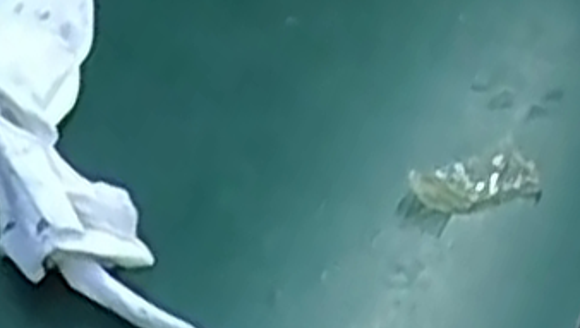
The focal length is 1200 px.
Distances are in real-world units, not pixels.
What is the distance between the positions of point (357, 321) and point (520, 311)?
0.070 meters

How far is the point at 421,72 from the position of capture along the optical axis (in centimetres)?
58.2

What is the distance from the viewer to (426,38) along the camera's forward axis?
0.610 meters

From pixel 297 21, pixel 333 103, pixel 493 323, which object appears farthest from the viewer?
pixel 297 21

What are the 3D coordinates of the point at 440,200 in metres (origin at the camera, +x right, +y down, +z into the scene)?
(0.066, 0.016, 0.525)

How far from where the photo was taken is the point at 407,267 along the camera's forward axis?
0.501 m

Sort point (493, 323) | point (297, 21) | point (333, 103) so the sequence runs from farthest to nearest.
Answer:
point (297, 21), point (333, 103), point (493, 323)

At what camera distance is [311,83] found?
0.561 metres

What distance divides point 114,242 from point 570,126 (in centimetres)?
23.1

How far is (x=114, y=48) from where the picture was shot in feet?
1.926

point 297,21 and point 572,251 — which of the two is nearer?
point 572,251

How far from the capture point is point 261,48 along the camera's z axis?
58.9 cm

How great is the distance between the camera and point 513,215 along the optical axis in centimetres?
52.6

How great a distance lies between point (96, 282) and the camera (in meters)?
0.465

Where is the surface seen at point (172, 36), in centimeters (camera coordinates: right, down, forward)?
(-5.6, -6.1, 57.8)

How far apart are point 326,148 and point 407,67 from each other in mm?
74

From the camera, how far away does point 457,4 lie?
63.1 cm

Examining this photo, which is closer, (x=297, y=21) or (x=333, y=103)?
(x=333, y=103)

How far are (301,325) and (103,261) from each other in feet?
0.267

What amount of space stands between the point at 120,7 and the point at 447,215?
0.638ft

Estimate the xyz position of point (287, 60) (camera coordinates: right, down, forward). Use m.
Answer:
(-0.001, -0.049, 0.575)

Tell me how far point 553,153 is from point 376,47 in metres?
0.109

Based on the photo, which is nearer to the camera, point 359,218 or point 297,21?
point 359,218
